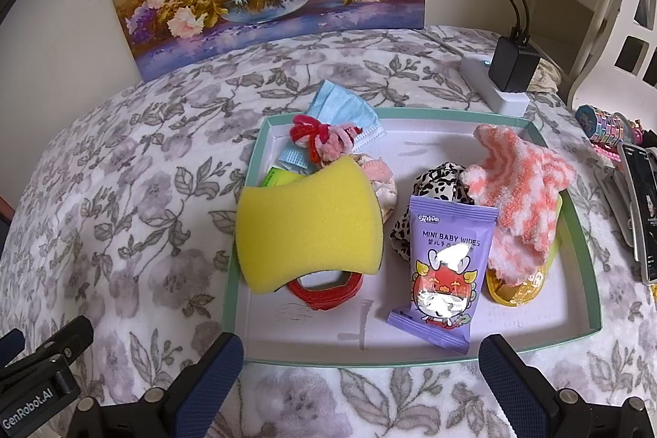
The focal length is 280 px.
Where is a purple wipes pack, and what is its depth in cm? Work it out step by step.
Pixel: (449, 233)
Edges: (428, 341), (454, 202)
Size in the image = sqrt((454 - 428)^2 + (341 - 202)^2) = 141 px
Physical size ≈ 9.6 cm
Depth = focal length * physical size / size in the image = 280 * 9.6 / 141 = 19.1 cm
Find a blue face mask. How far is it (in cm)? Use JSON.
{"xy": [334, 106], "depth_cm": 22.8}
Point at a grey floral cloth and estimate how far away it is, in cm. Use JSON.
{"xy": [121, 235], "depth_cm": 24.6}
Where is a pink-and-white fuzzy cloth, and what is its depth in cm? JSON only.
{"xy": [521, 179], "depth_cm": 16.8}
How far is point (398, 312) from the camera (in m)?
0.190
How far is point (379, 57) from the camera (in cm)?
33.5
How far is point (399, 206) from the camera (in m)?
0.238
